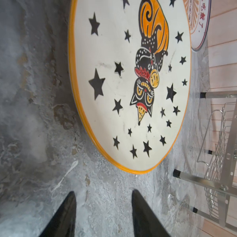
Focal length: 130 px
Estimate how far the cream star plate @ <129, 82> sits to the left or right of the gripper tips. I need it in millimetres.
29 millimetres to the right, roughly.
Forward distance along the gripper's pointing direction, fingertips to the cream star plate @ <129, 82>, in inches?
About 3.2 inches, forward only.
